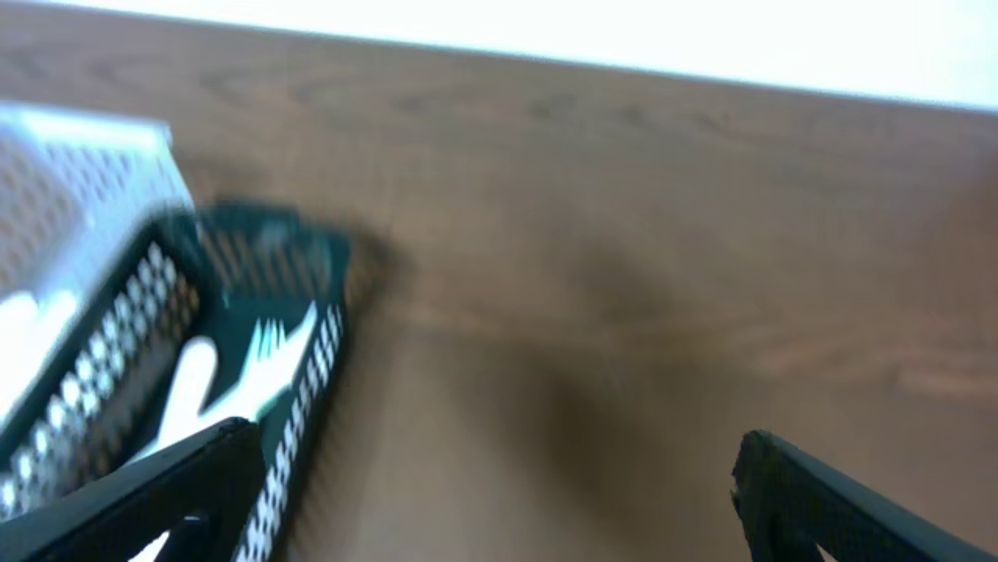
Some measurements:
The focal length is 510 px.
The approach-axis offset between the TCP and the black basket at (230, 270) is 0.24 m.
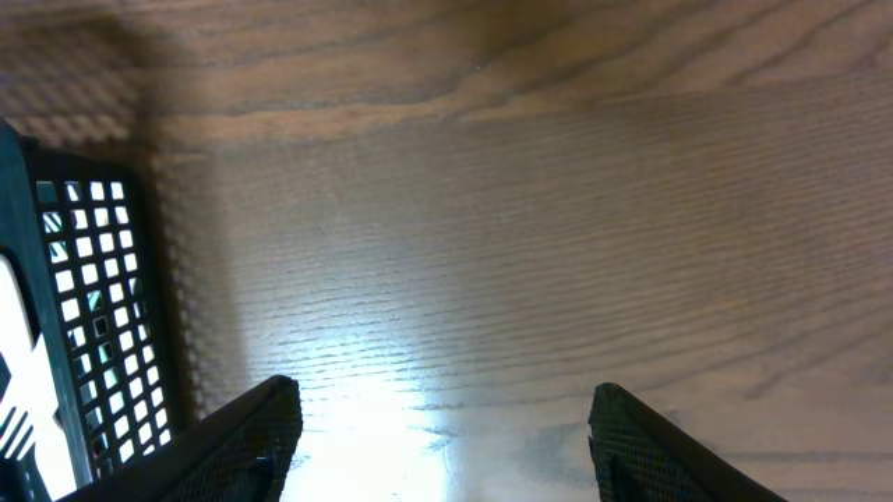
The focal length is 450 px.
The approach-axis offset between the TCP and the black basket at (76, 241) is 0.10 m.
